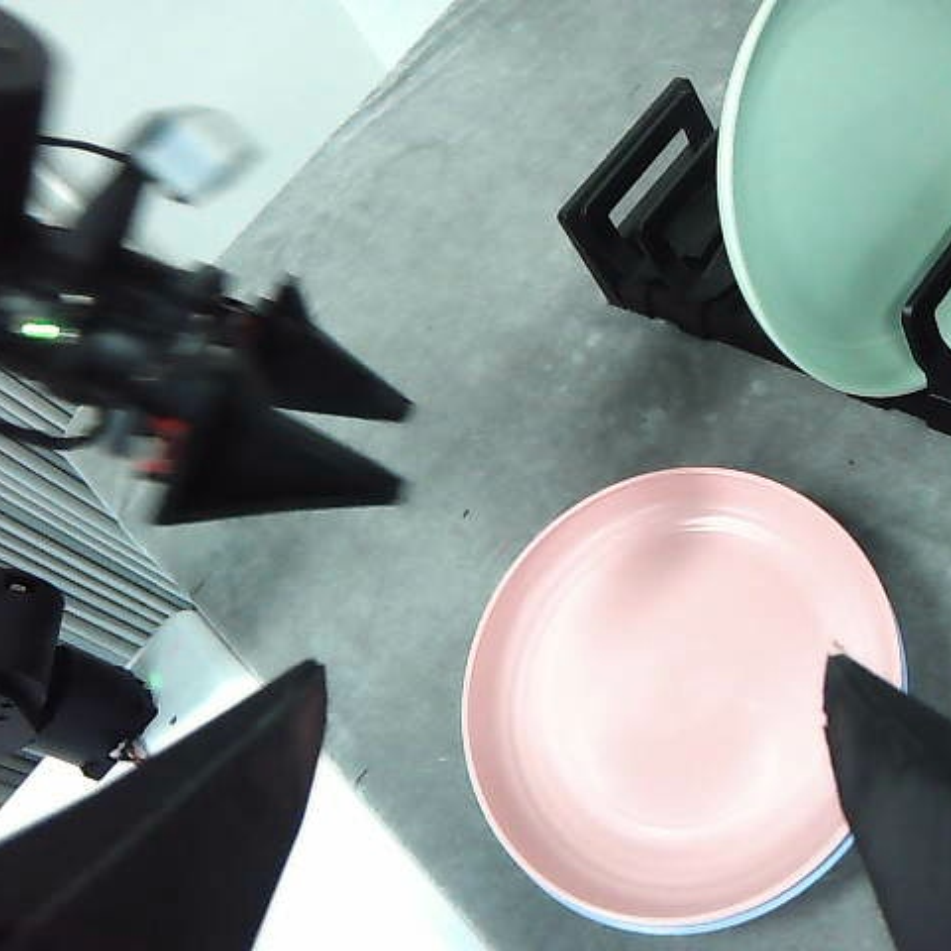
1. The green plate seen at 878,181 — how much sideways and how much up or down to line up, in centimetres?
Translate 13.6cm to the right and 4.8cm up.
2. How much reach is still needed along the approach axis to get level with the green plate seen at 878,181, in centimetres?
Roughly 31.9cm.
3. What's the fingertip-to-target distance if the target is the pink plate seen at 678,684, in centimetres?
Something like 30.1cm.
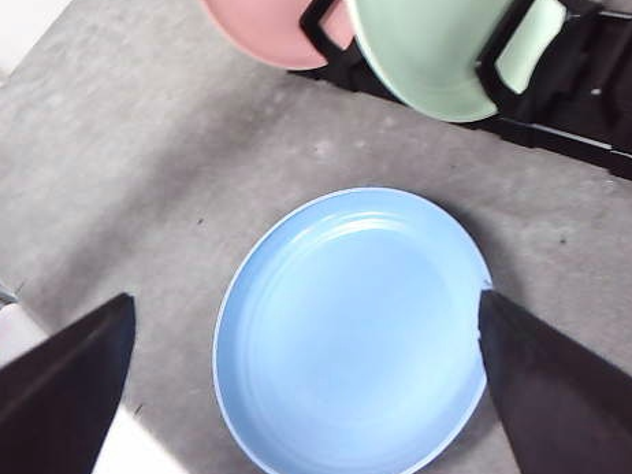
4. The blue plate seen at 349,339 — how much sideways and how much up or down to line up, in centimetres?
Translate 2.8cm to the right and 18.8cm down.
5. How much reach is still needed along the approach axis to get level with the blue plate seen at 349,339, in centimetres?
Roughly 24.0cm.
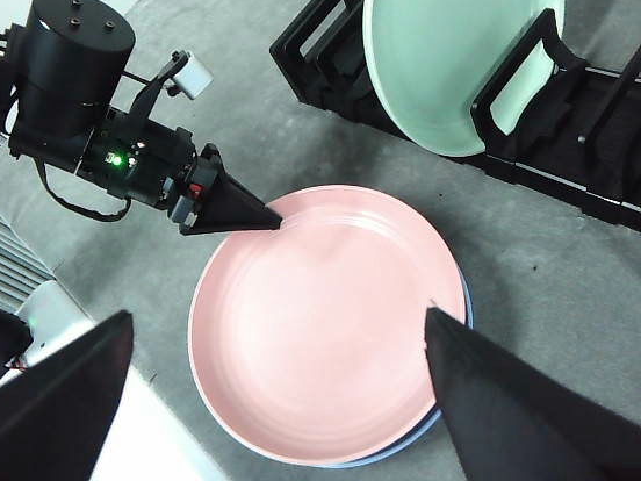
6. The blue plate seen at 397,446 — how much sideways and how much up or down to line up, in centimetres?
Translate 7.5cm to the right and 19.5cm down.
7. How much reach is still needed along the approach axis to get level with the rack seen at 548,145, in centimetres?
Roughly 29.3cm.
